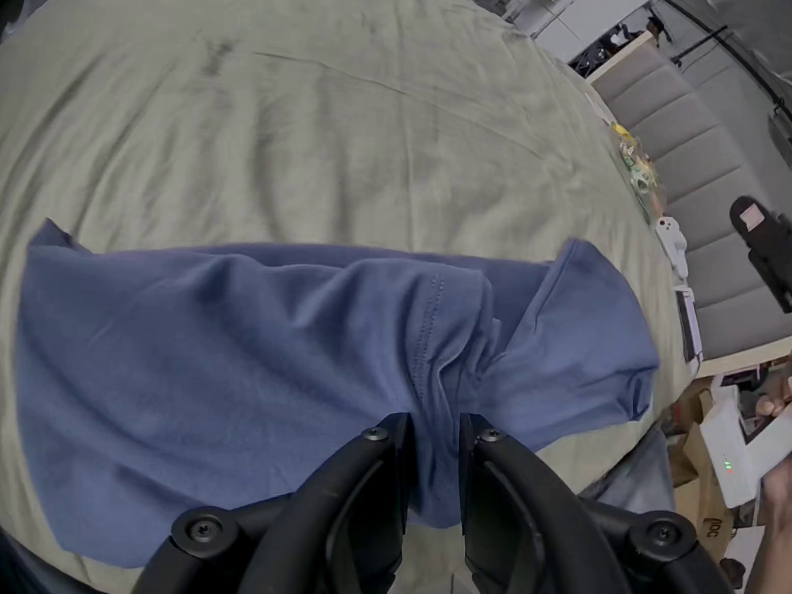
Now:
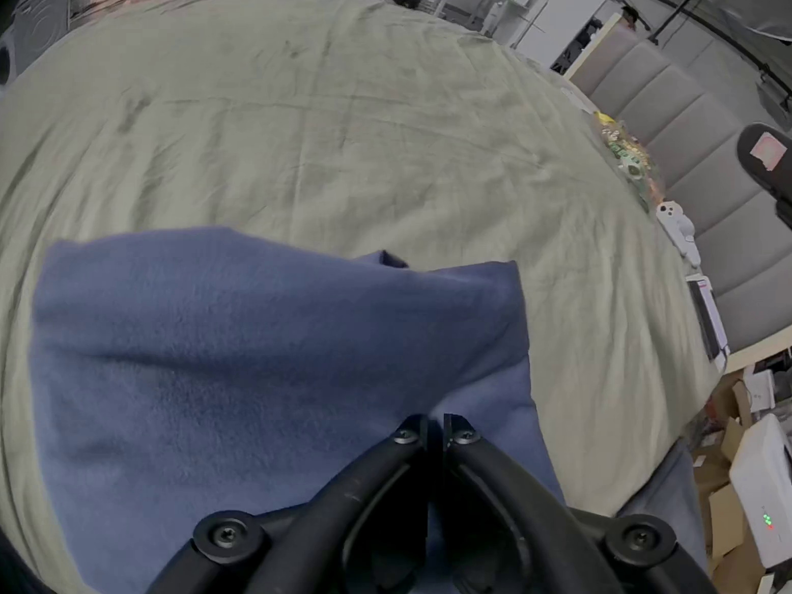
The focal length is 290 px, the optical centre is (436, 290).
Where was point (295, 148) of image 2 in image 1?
[400, 131]
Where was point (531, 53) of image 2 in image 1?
[555, 49]
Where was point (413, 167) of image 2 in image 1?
[490, 166]
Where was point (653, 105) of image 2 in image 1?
[667, 126]
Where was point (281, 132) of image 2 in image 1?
[385, 112]
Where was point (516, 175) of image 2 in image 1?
[557, 182]
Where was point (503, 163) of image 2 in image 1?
[548, 170]
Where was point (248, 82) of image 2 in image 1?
[338, 51]
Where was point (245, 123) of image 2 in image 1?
[348, 95]
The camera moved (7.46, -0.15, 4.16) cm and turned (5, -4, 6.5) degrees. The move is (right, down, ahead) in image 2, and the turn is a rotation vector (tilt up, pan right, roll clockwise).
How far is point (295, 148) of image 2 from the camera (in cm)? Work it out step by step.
In image 1: (400, 131)
Lens distortion: too large to triangulate
Depth: about 17.7 cm
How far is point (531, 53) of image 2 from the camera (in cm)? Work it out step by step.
In image 1: (555, 49)
Lens distortion: too large to triangulate
Depth: about 223.6 cm
